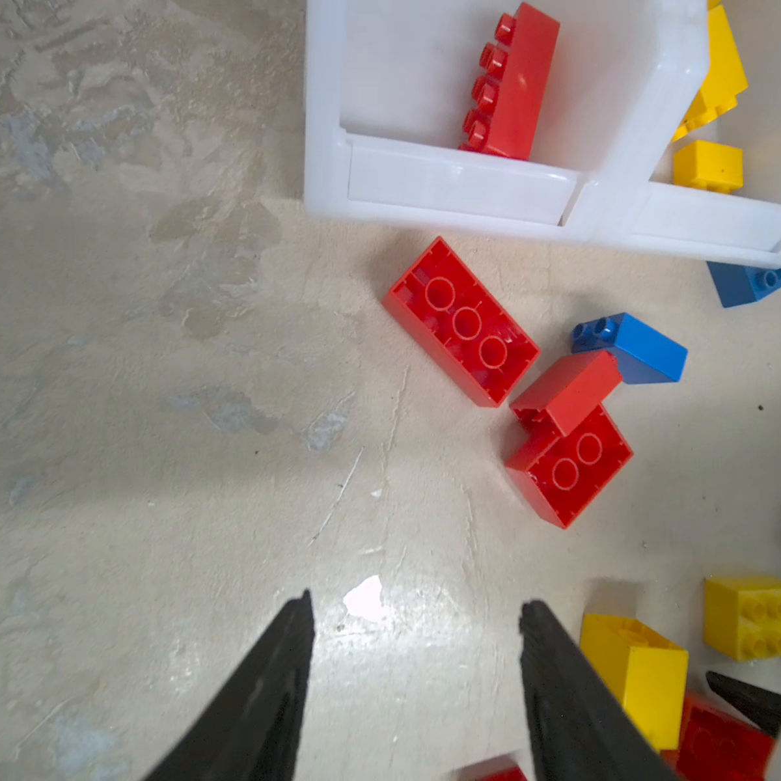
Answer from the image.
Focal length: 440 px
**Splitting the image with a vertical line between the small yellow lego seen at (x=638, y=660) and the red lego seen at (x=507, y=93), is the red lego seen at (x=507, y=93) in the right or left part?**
Left.

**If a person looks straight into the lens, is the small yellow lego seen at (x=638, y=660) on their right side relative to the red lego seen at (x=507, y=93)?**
No.

